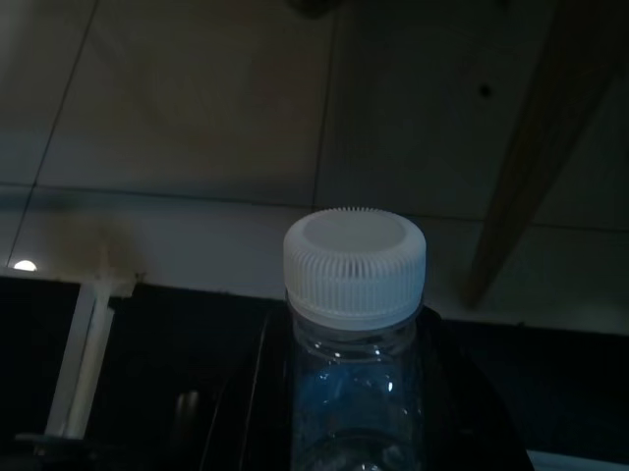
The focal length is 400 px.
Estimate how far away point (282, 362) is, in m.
0.07
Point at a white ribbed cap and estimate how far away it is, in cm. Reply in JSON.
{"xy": [355, 262], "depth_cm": 6.8}
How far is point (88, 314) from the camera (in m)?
0.58
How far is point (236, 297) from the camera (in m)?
0.58
